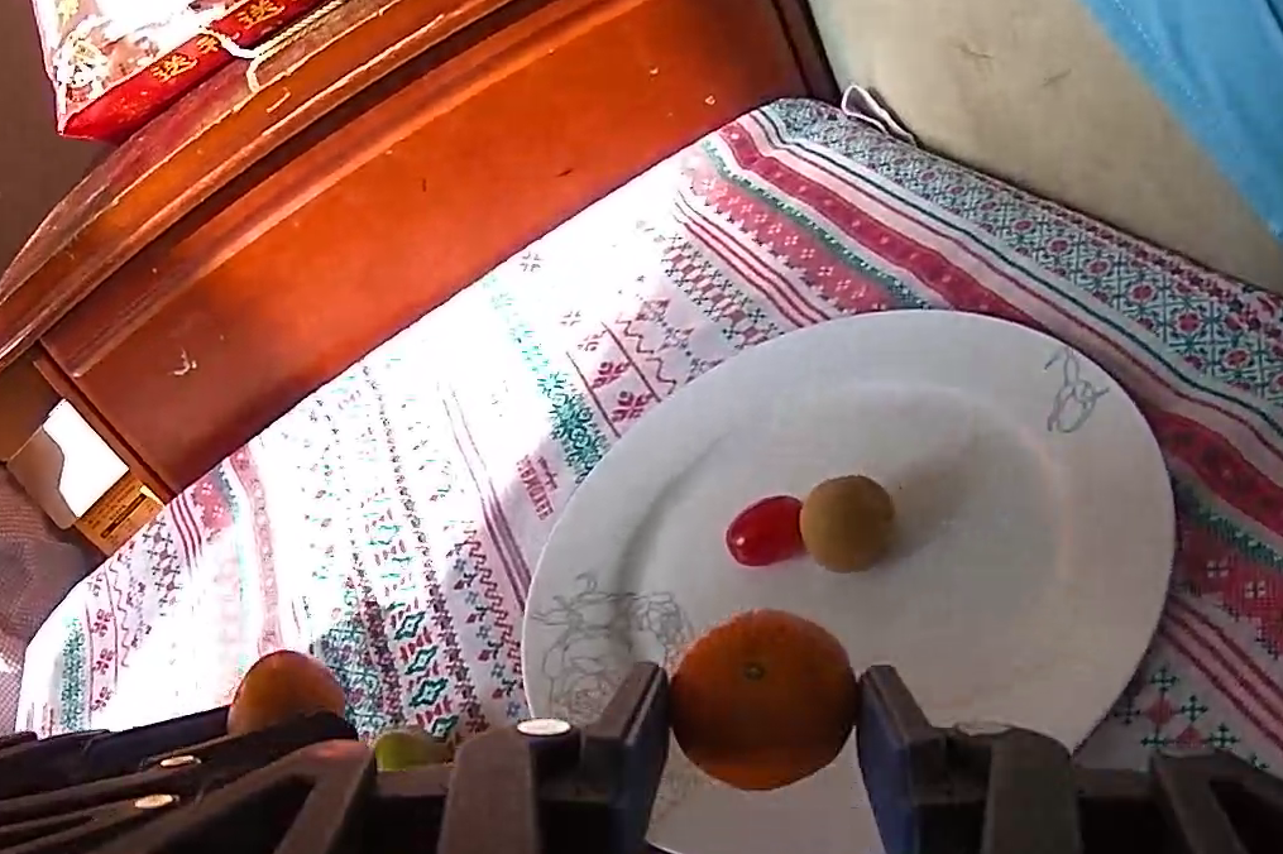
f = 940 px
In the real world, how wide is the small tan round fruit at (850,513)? 2.7 cm.
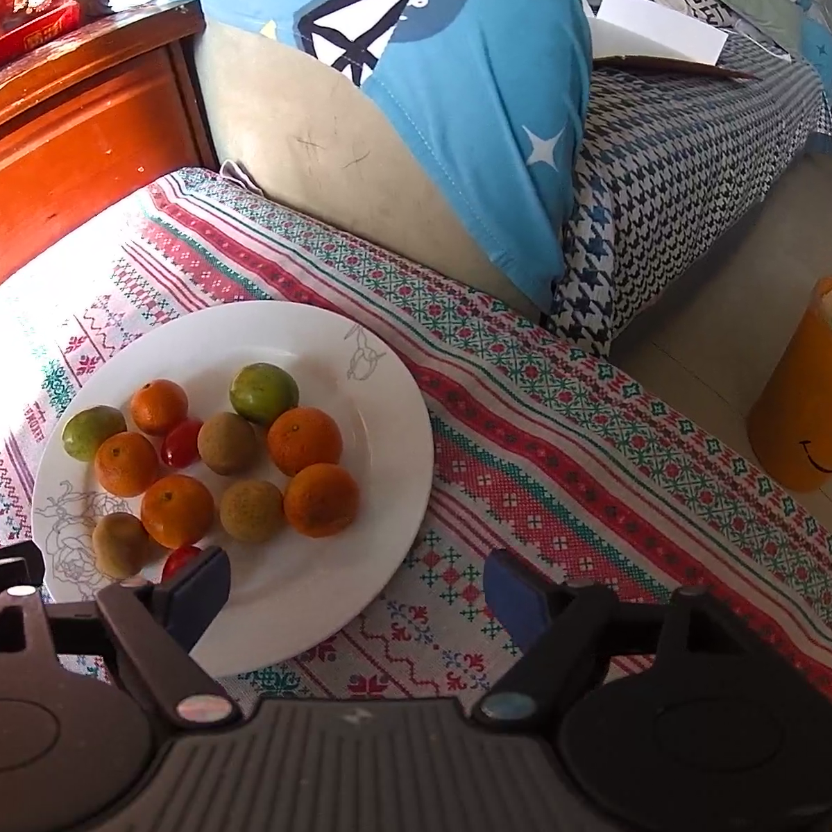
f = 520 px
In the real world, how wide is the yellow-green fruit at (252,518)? 2.6 cm.
